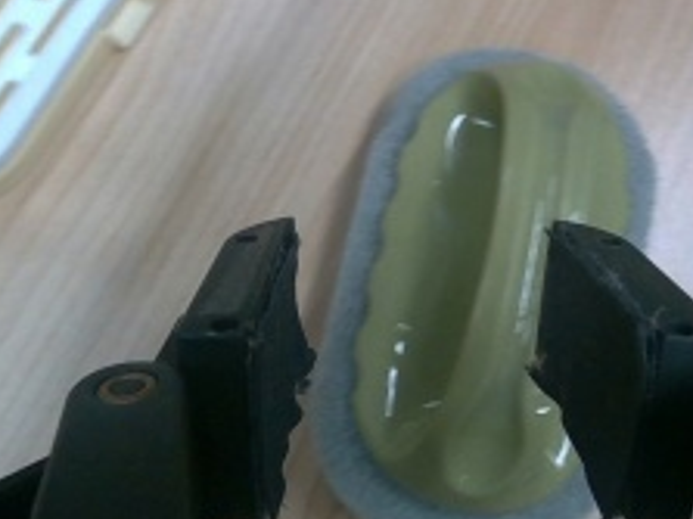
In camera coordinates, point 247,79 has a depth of 21.0 cm.
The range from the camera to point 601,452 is 8.4 cm.
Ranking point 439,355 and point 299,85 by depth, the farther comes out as point 299,85.
